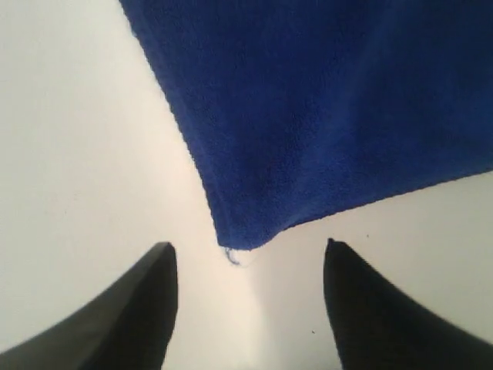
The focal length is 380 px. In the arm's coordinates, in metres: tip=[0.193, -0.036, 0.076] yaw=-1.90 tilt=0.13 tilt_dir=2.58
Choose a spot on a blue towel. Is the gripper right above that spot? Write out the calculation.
Blue towel: pixel (317, 108)
Where the gripper would land: (253, 176)
Error right in the image ≈ 0.027 m
Error up in the image ≈ 0.033 m
Image right, in the arm's axes = (cos(yaw), sin(yaw)) = (cos(-1.90), sin(-1.90)) = (-0.323, -0.946)
Image up, in the arm's axes = (-sin(yaw), cos(yaw)) = (0.946, -0.323)
Move = error right × image right + error up × image up = 0.027 × (-0.323, -0.946) + 0.033 × (0.946, -0.323) = (0.022, -0.036) m
New position = tip + move = (0.193, -0.036) + (0.022, -0.036) = (0.215, -0.072) m
Length of the move = √(0.022² + (-0.036)²) = 0.042 m
Lined up (within 0.02 m)? 0.042 ≥ 0.02, so no
